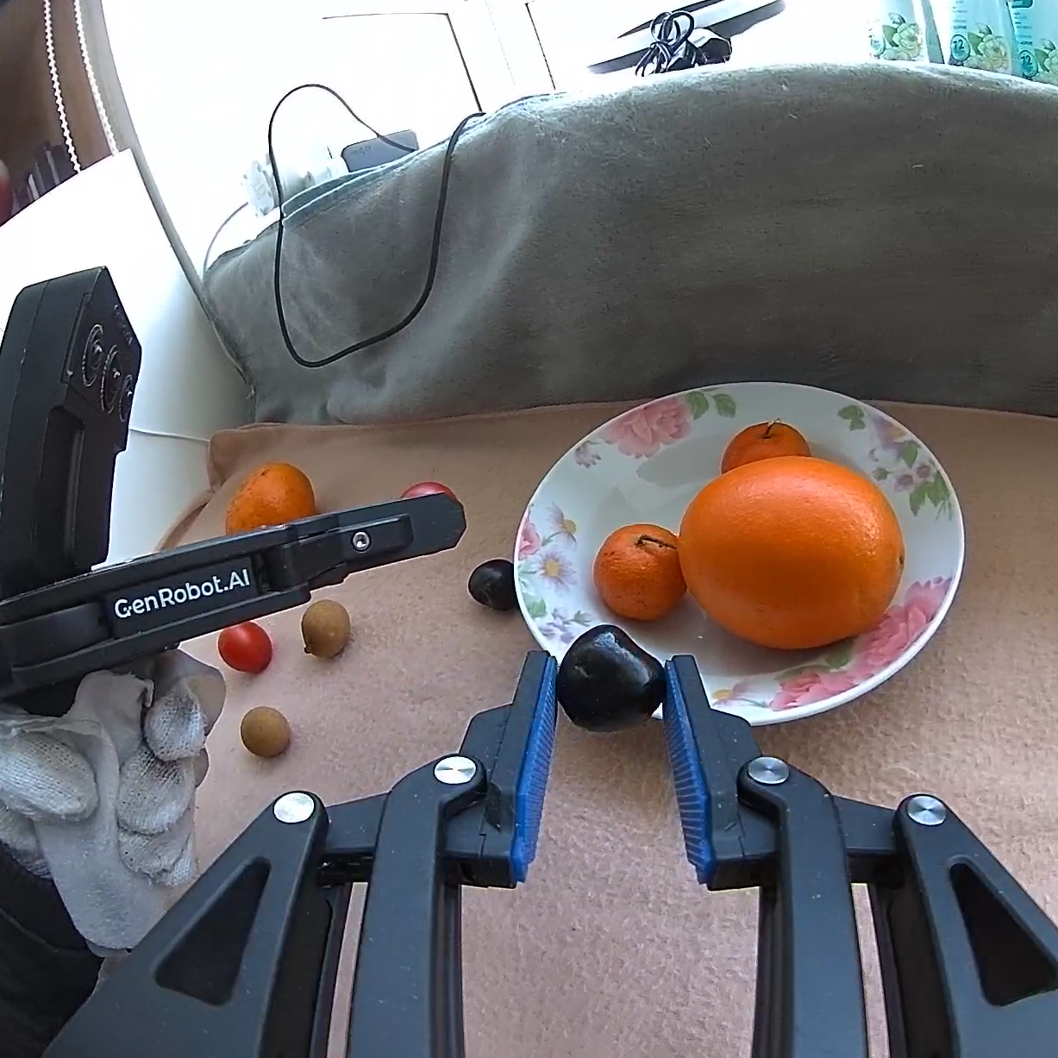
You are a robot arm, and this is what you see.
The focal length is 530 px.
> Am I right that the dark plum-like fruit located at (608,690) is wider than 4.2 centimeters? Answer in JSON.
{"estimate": false}
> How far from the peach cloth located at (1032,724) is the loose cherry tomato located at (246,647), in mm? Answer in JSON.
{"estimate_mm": 365}
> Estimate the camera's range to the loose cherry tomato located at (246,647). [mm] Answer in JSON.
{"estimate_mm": 243}
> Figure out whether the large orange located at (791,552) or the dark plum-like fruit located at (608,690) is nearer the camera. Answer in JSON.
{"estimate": "dark plum-like fruit"}
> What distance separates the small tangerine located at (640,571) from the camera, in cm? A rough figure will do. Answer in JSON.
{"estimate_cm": 19}
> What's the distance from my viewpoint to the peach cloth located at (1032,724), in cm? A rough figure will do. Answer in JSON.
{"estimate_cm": 13}
